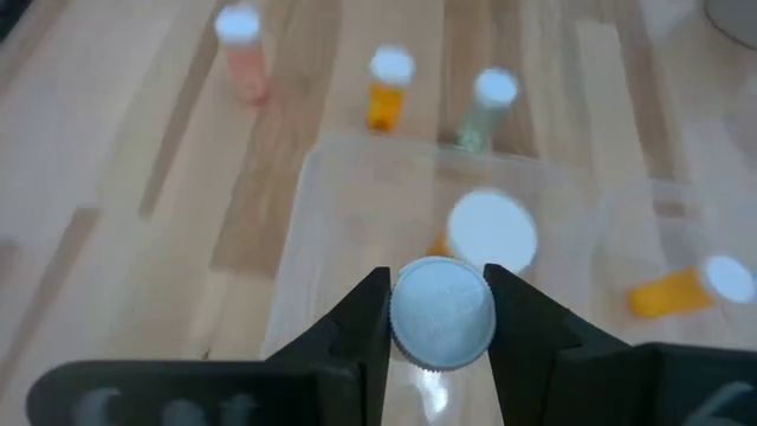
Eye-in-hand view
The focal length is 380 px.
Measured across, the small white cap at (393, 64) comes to 27 mm.
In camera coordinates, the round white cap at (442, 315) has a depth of 89 mm.
